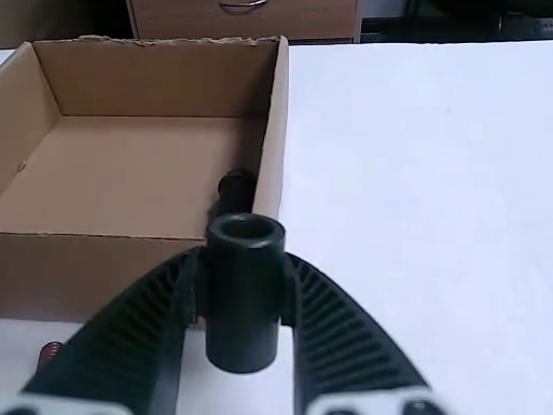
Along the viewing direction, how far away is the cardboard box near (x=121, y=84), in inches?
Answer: The camera is 10.4 inches from the cardboard box near (x=121, y=84).
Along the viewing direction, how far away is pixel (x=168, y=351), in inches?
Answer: The camera is 3.7 inches from pixel (x=168, y=351).
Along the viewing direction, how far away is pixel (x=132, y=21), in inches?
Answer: The camera is 34.3 inches from pixel (x=132, y=21).
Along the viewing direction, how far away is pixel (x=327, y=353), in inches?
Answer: The camera is 3.7 inches from pixel (x=327, y=353).
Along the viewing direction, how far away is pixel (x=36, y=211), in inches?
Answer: The camera is 9.2 inches from pixel (x=36, y=211).
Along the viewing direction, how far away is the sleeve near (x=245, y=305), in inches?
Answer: The camera is 4.6 inches from the sleeve near (x=245, y=305).
